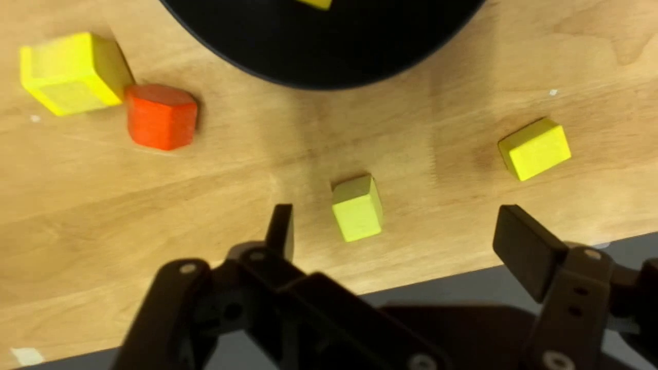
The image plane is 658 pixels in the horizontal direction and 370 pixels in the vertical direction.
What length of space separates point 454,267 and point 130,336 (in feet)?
0.97

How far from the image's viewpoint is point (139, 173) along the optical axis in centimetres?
27.5

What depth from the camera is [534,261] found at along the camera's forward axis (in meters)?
0.13

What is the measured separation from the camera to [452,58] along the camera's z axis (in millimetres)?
245

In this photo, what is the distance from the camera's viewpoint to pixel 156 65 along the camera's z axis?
23.8 cm

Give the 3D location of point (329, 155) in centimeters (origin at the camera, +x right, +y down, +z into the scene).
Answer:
(-0.1, -2.3, 27.4)

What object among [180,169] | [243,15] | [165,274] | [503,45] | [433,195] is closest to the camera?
[165,274]

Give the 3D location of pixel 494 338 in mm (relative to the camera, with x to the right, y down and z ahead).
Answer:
(37, 34, 85)

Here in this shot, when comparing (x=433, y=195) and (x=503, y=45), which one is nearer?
(x=503, y=45)

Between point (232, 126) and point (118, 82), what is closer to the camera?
point (118, 82)

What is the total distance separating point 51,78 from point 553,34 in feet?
0.98

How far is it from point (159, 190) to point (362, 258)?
170 millimetres

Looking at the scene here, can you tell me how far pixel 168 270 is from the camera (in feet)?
0.34

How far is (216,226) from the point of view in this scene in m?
0.30

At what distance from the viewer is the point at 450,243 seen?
319 mm

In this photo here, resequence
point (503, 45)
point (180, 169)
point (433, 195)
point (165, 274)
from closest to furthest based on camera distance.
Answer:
point (165, 274), point (503, 45), point (180, 169), point (433, 195)

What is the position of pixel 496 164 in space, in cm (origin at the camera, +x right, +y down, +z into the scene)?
(12.5, -1.7, 28.5)

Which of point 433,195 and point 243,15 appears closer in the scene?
point 243,15

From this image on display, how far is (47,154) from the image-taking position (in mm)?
264

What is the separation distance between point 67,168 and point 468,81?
0.941 feet

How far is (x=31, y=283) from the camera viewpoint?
1.045ft

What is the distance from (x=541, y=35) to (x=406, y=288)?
0.733 feet

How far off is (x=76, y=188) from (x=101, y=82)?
10.9 cm
